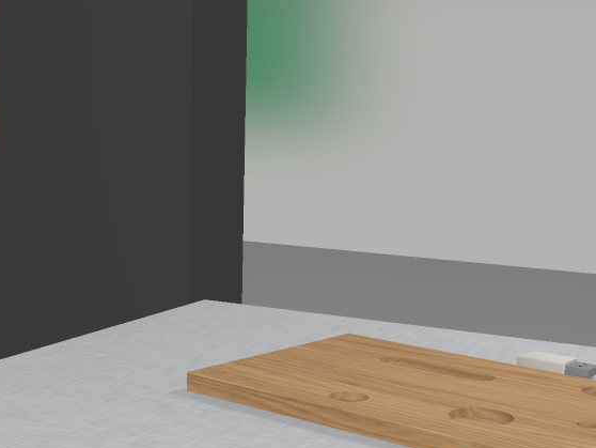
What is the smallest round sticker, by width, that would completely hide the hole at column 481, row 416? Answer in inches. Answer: Around 1 inch
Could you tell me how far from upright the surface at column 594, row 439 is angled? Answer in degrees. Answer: Around 90 degrees
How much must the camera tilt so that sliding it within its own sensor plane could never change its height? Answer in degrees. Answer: Around 83 degrees
